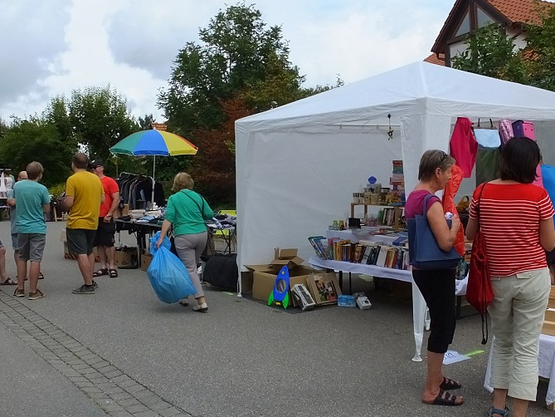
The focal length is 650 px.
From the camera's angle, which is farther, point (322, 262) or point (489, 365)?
point (322, 262)

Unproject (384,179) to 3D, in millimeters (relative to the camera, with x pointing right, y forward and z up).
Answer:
(1673, 10185, 458)

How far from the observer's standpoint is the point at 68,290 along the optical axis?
9.11 m

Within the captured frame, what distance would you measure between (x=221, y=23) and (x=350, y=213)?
1224 inches

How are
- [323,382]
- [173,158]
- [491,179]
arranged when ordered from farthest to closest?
[173,158] > [491,179] > [323,382]

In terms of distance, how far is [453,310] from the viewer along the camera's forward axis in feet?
14.4

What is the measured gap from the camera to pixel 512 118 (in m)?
6.68

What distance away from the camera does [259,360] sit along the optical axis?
5.73 meters

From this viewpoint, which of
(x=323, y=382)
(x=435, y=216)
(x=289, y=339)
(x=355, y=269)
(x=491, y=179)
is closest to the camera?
(x=435, y=216)

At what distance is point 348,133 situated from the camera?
377 inches

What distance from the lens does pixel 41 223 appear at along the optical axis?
835 cm

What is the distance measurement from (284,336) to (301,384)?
151cm

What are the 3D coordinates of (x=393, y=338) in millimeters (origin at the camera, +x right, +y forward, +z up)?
(1151, 6412, -1287)

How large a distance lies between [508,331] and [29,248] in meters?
6.41

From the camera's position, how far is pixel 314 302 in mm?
7808

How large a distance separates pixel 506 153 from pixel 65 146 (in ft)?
99.0

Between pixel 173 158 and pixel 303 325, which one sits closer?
pixel 303 325

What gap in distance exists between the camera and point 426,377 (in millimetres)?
4850

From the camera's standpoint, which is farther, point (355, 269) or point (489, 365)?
point (355, 269)

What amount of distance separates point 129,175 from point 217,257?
18.4 ft

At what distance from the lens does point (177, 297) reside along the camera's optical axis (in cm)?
749

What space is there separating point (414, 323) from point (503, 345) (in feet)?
5.51

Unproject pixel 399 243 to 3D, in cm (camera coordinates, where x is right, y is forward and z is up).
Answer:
(138, 736, -40)
